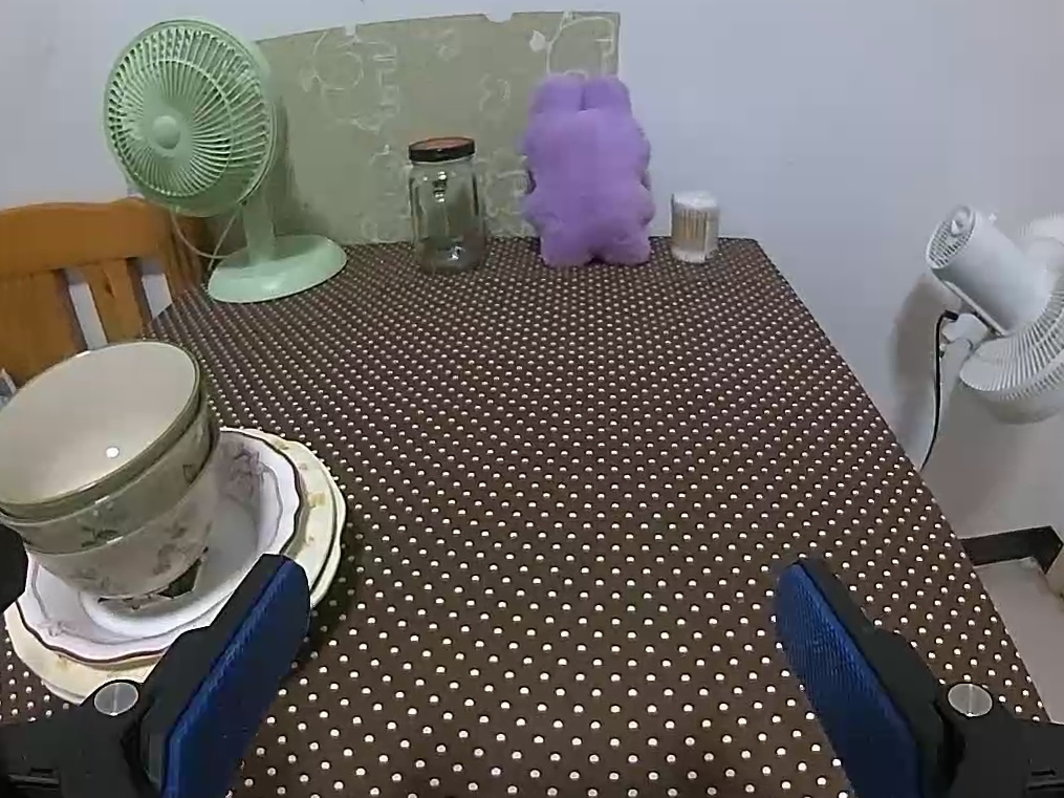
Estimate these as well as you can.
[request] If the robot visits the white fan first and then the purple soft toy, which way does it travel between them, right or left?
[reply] left
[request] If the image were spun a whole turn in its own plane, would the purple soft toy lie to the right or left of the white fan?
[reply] left
